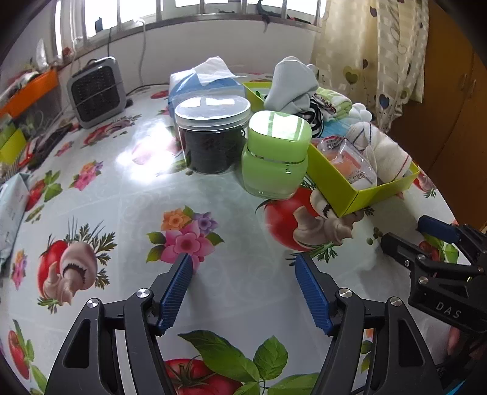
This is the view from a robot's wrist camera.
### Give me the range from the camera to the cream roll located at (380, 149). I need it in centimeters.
Looks like 14.3cm.

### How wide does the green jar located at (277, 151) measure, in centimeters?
5.0cm wide.

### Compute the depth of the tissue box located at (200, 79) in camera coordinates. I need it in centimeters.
The depth is 17.4cm.

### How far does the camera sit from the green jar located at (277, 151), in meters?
Maybe 0.121m.

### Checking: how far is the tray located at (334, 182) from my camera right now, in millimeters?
Looks like 140mm.

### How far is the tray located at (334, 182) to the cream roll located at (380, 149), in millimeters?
Around 71mm.

